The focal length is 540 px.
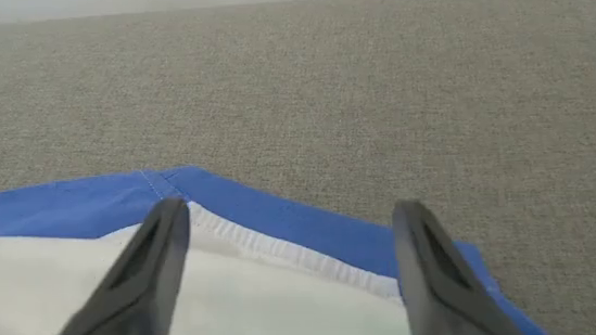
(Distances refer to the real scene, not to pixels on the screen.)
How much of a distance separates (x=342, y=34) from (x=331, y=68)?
4.8 cm

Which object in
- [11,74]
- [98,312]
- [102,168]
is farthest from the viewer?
[11,74]

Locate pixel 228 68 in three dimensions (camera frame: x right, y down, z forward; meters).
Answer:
(-0.045, -0.064, 0.345)

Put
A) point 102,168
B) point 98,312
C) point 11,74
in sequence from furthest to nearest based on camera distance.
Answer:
point 11,74 → point 102,168 → point 98,312

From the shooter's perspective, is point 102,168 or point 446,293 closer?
point 446,293

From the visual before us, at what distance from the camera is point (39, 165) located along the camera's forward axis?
289 mm

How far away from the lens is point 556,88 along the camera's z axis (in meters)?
0.292

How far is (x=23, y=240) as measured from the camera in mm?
232

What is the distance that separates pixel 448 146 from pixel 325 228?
81mm

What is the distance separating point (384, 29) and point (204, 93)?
0.131 m

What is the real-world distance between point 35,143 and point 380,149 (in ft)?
0.640

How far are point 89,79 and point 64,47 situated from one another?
0.066 metres

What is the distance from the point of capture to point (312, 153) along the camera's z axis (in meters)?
0.273

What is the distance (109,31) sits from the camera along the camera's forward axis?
41.9 centimetres

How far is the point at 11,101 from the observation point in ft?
1.128

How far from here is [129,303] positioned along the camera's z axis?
0.271ft

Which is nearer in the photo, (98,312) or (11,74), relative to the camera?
(98,312)

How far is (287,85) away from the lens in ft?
1.057

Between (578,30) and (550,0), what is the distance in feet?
0.158

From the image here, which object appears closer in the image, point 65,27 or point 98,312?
point 98,312

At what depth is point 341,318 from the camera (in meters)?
0.191

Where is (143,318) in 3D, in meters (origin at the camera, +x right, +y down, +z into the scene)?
(-0.024, 0.024, 0.083)

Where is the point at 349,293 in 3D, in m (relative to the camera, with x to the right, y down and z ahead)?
(0.019, 0.047, 0.198)
